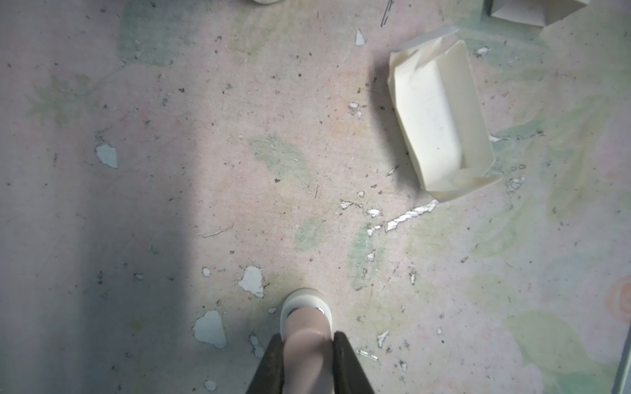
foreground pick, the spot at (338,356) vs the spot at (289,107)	The spot at (338,356)
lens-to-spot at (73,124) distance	0.109 m
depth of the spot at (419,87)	0.112 m
